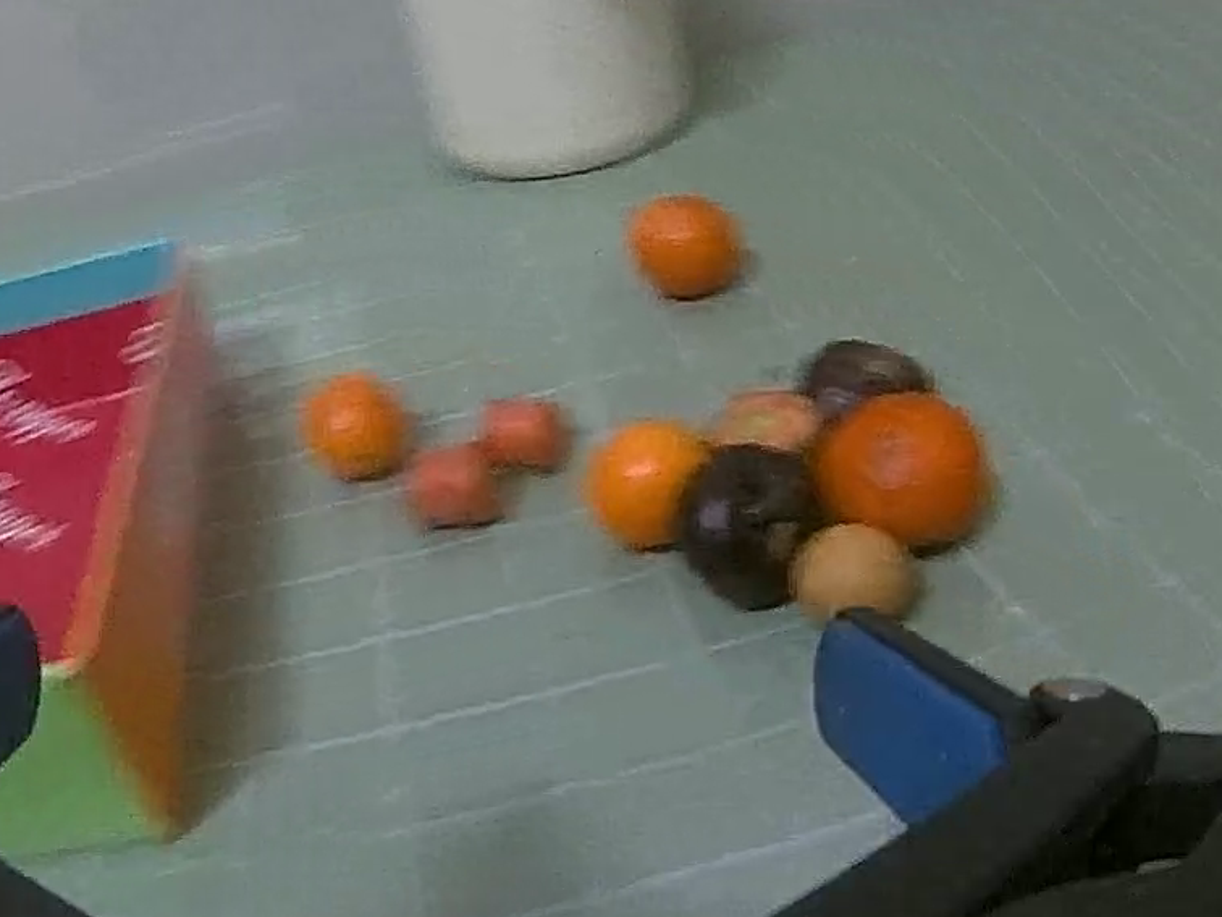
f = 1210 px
Input: In the camera image, which way does the gripper travel when it goes straight from the small orange at x=639, y=471 over to the small tan round fruit at x=846, y=565: right or left?
Output: Right.
Input: If a bug swapped left and right in a detector, which object would it wrongly call the left one, the small orange at x=639, y=471 or the small tan round fruit at x=846, y=565?
Output: The small tan round fruit.
Input: Does the part of the box at x=0, y=442 lie within pixel columns 0 to width / 2?
Output: Yes.
Input: To get the box at x=0, y=442 out of the picture by the longest sideways route, do I slide it right or left?
Output: Right.
